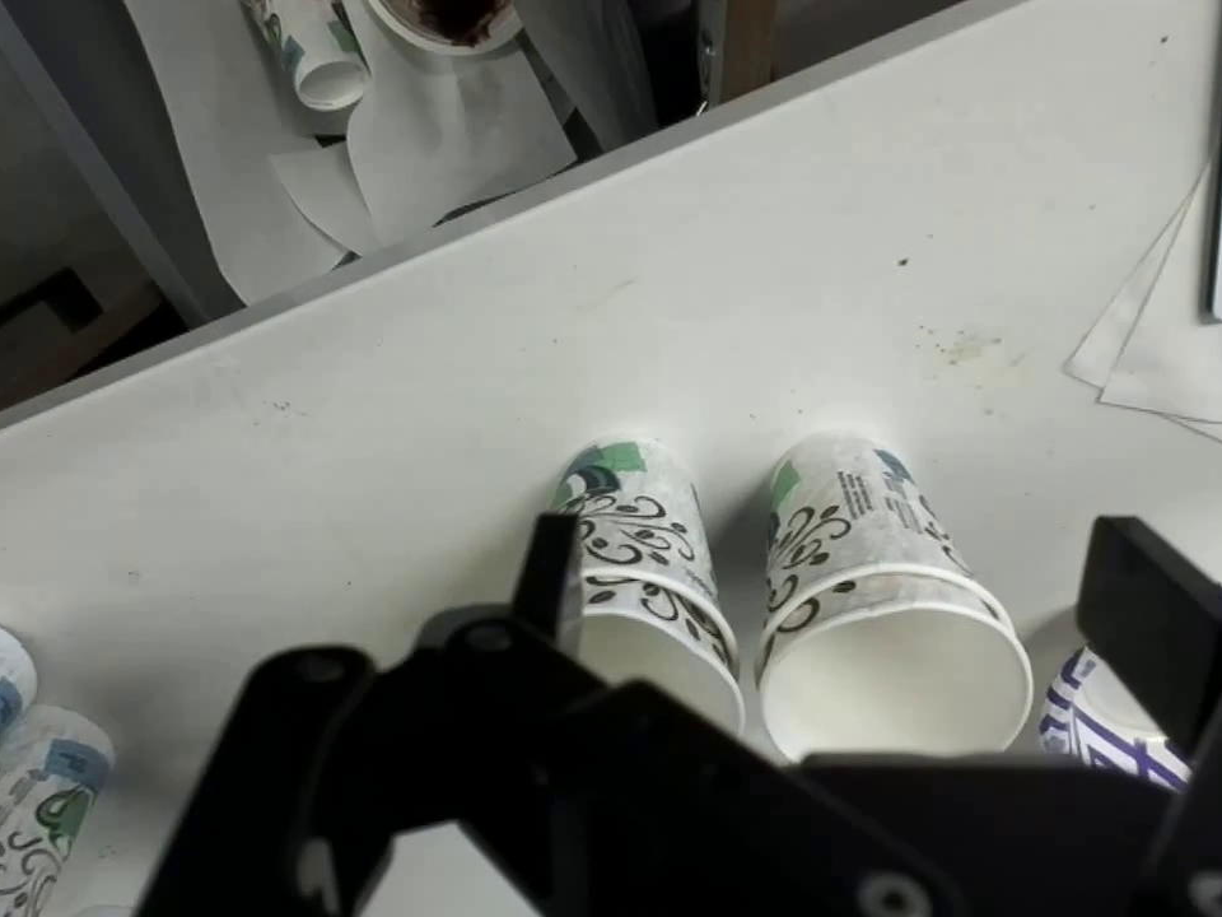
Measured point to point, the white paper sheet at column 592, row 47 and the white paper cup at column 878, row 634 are 52.0 cm apart.
